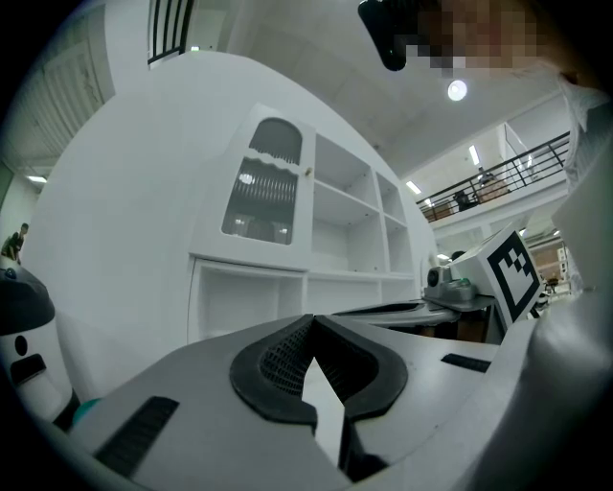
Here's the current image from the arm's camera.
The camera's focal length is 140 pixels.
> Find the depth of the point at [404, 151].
329.1cm, roughly.
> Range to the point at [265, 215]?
It's 36.5cm away.
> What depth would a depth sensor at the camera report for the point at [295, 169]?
That's 43.6cm.
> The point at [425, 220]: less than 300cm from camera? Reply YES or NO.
YES
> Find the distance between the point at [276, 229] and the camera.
Looks like 36.8cm.
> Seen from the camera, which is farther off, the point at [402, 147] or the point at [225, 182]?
That's the point at [402, 147].
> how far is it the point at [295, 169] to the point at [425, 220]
That's roughly 229.3cm.
